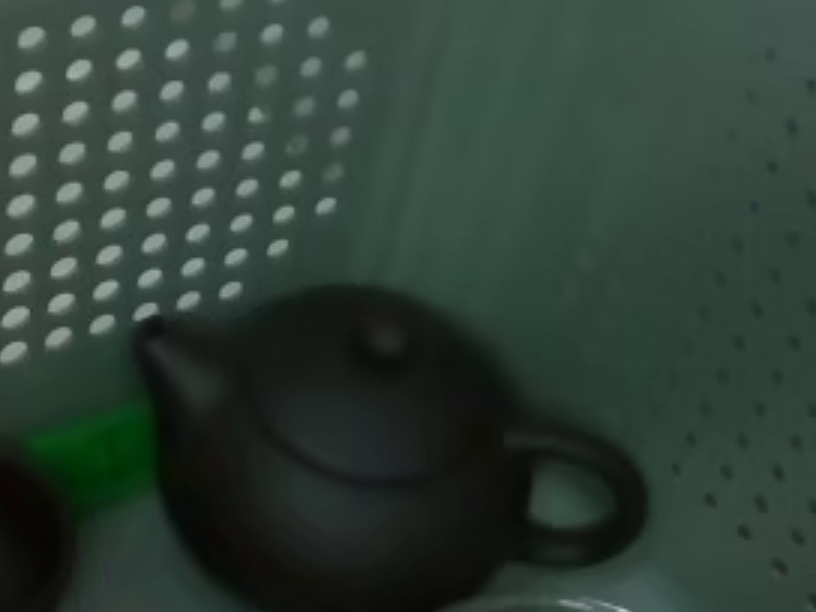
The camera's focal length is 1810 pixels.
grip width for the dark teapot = 8.2 cm
